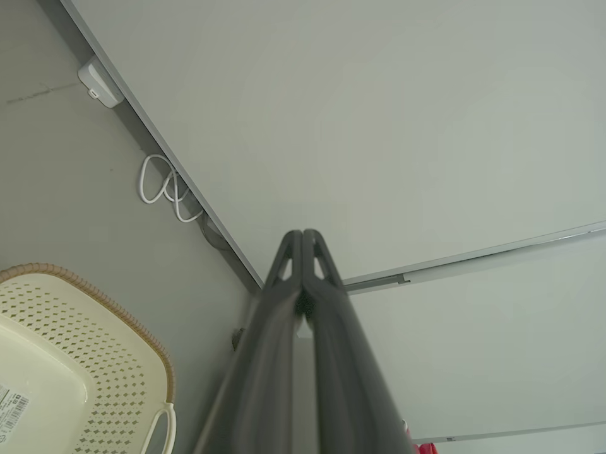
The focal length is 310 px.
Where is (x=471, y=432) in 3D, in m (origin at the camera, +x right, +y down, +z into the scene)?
(0.787, 0.963, 1.409)

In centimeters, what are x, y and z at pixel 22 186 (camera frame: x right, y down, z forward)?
(-44.2, -6.4, 48.0)

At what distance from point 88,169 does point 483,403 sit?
1.58 metres

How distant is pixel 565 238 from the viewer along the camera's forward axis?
29.59 inches

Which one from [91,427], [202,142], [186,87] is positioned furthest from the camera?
[202,142]

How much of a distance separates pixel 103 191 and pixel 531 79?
85.5cm

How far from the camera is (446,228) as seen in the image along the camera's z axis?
771 millimetres

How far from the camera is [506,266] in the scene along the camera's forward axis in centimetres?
81.4

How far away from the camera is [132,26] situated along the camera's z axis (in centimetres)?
56.9

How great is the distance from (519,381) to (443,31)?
124.7 cm

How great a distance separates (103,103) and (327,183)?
1.725 feet

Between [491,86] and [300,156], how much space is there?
1.322ft

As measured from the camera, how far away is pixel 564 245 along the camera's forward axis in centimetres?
75.2

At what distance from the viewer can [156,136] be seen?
2.305 feet

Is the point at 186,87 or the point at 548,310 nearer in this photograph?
the point at 186,87

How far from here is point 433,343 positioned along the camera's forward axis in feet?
3.44

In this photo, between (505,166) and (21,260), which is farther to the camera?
(505,166)

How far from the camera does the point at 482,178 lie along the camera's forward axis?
2.220 ft

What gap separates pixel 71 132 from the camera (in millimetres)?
580

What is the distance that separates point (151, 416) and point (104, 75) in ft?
2.14

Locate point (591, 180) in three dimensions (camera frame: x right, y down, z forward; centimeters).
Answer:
(64.4, -10.5, 64.5)

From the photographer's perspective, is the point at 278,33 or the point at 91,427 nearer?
the point at 91,427

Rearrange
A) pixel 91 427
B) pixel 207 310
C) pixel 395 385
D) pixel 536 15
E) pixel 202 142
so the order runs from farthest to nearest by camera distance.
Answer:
pixel 395 385 → pixel 207 310 → pixel 202 142 → pixel 536 15 → pixel 91 427
